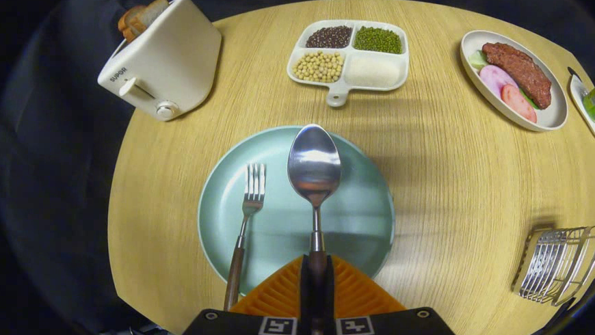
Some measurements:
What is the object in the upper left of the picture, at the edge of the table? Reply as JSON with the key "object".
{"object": "toaster"}
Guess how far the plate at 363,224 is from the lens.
About 20.4 centimeters.
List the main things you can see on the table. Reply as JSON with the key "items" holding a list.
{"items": ["toaster with bread", "divided dish of beans and grains", "oval dish with meat and vegetable slices", "round plate", "fork", "spoon", "metal wire rack"]}
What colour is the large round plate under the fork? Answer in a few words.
Pale blue-green
